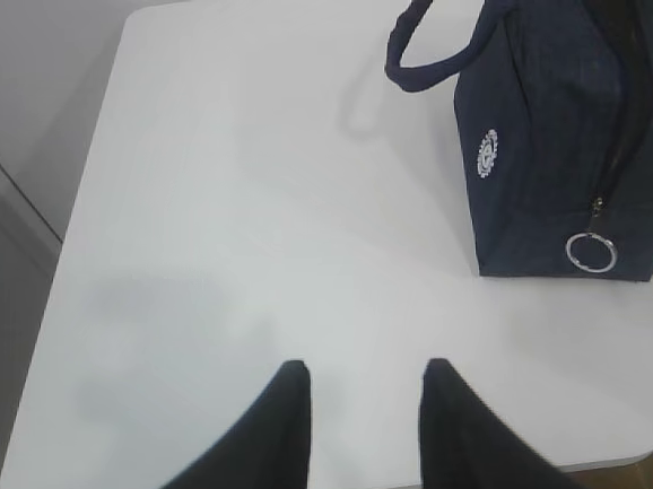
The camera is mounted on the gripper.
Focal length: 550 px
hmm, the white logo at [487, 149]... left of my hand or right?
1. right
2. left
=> 1
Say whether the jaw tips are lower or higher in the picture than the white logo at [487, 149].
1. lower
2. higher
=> 1
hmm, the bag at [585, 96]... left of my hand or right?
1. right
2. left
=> 1
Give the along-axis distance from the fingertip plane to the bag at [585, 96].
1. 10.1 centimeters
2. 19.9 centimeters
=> 2
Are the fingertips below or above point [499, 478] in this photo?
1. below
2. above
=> 2
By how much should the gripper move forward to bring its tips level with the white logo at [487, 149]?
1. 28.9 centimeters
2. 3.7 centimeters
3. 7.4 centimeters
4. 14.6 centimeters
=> 1
